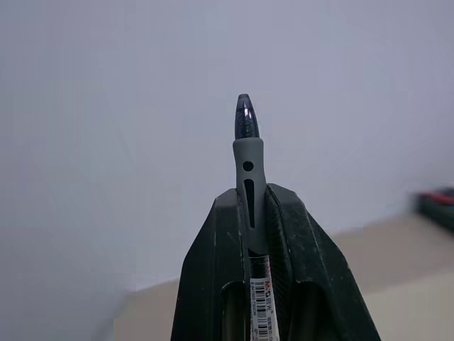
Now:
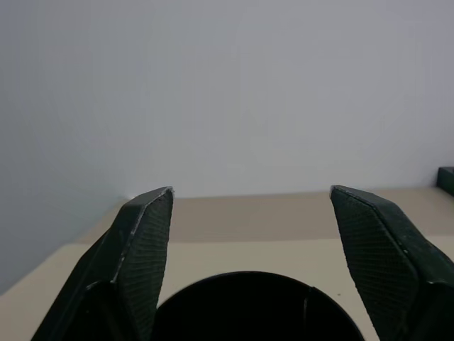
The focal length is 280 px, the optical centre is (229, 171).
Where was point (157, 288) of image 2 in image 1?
on the gripper
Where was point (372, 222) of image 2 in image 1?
on the gripper
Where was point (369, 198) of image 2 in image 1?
on the gripper
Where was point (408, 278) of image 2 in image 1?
on the gripper
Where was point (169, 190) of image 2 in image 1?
on the gripper
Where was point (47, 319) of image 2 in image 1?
on the gripper
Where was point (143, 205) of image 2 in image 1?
on the gripper
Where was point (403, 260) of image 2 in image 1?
on the gripper
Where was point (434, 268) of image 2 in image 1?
on the gripper
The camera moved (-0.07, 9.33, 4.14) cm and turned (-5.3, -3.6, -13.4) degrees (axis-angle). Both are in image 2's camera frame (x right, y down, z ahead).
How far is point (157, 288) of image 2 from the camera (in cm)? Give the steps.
Same point in image 1: it moves with the camera, so can't triangulate
Estimated depth ≈ 8.2 cm
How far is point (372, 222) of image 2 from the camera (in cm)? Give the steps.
Same point in image 1: it moves with the camera, so can't triangulate
Estimated depth ≈ 7.4 cm
